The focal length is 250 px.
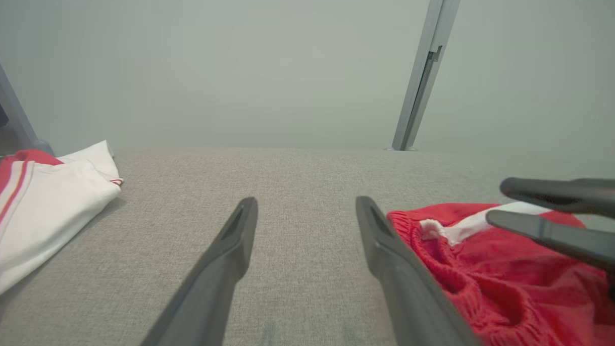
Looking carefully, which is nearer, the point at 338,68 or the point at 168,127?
the point at 338,68

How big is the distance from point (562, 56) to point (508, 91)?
0.482ft

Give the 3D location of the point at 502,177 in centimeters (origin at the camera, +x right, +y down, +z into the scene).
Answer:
(27.2, 0.5, 33.4)

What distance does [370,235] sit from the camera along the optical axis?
82 mm

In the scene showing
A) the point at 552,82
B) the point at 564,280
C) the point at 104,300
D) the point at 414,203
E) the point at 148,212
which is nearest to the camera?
the point at 564,280

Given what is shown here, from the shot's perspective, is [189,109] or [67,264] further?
[189,109]

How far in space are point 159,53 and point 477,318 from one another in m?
0.708

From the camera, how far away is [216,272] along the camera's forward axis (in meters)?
0.069

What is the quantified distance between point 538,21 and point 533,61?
93 millimetres

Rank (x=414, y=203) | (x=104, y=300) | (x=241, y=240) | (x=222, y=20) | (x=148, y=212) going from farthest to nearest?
(x=222, y=20), (x=414, y=203), (x=148, y=212), (x=104, y=300), (x=241, y=240)

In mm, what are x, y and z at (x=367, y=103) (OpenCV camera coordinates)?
(155, -179, 650)

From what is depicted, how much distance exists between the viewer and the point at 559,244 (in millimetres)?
135

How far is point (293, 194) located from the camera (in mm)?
273

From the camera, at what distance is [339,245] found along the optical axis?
0.690 ft

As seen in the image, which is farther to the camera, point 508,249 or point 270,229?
point 270,229

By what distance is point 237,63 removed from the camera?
589 mm

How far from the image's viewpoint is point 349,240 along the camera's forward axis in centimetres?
21.5

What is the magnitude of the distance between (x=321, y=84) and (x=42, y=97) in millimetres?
696

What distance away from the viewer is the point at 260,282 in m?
0.178

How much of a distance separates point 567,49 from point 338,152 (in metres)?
0.700

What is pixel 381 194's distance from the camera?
10.98 inches

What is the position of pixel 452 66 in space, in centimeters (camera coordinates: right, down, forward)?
(35.9, -26.4, 61.4)

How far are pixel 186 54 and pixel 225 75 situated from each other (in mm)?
93
